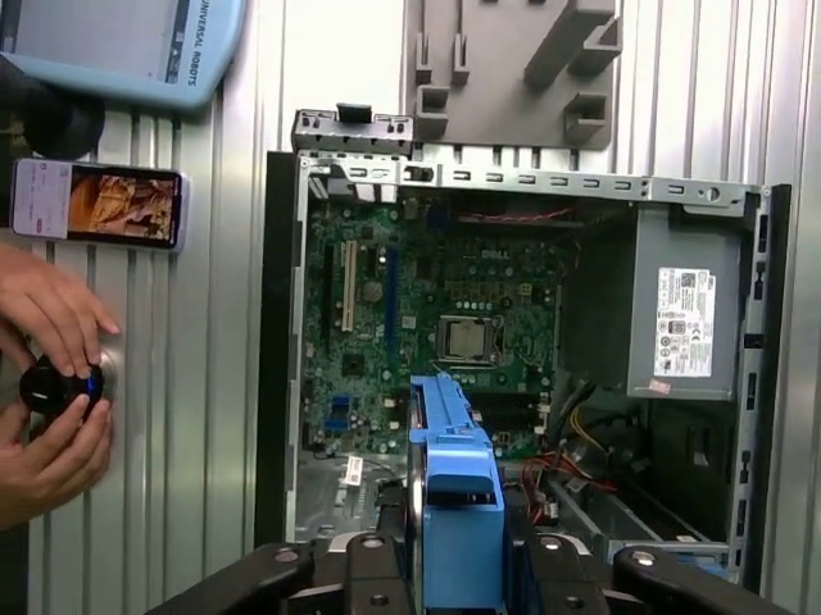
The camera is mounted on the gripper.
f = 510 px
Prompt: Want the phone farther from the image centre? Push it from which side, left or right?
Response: right

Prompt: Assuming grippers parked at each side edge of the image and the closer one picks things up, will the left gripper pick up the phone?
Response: yes

